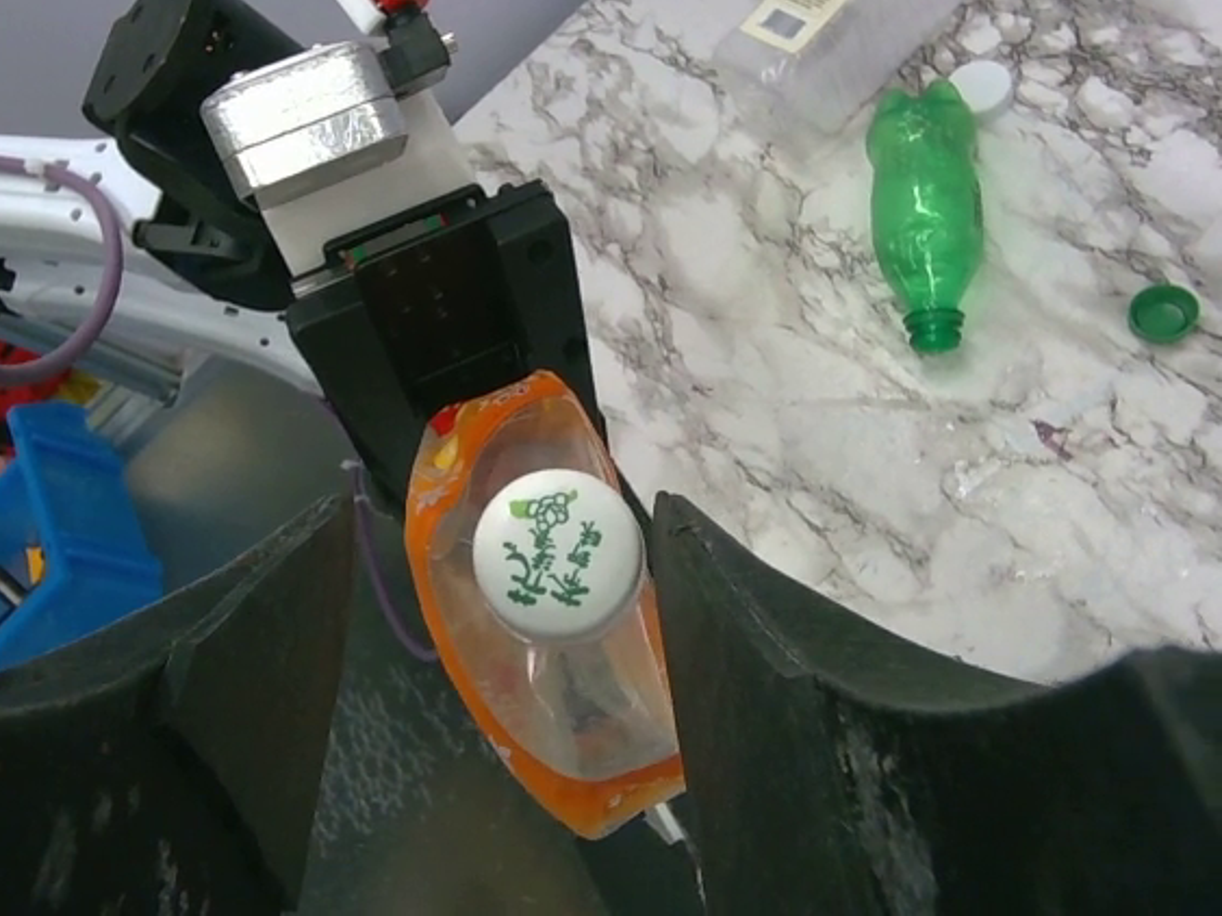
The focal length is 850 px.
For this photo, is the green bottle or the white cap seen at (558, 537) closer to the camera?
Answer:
the white cap
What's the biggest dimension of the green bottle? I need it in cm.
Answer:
15.3cm
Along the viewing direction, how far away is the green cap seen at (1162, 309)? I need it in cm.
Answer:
44.3cm
